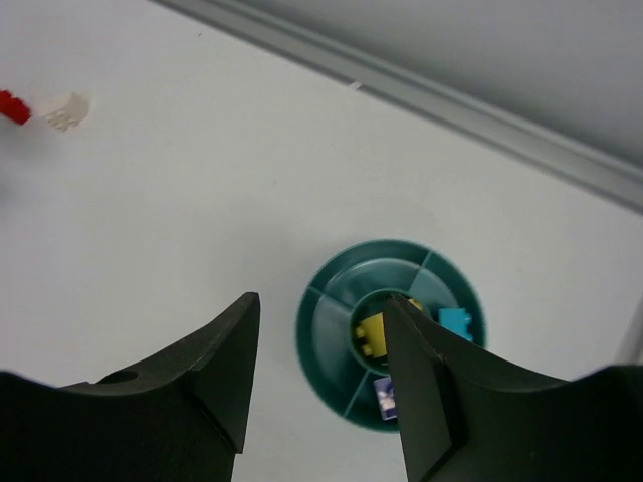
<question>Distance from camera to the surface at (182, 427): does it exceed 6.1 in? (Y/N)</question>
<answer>N</answer>
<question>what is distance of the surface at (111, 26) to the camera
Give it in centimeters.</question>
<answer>Looks like 52.6 cm.</answer>
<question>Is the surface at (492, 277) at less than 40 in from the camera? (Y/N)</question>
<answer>Y</answer>
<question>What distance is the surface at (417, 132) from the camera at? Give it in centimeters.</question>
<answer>I'd say 44.2 cm.</answer>
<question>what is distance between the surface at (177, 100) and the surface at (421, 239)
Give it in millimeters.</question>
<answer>My estimate is 342 mm.</answer>
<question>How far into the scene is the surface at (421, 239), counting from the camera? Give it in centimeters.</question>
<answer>Close to 41.5 cm.</answer>
